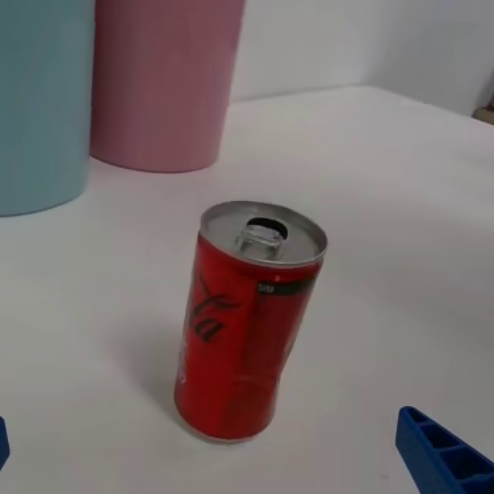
**What's the minimum gripper opening that fits around the red can? (Unit: centimeters) Just the number.**
4.8

**I'd like the distance from the camera to the red can. (Unit: centimeters) Just the number.**
20.5

**length the red can please
(Unit: centimeters) Just the number.**
11.1

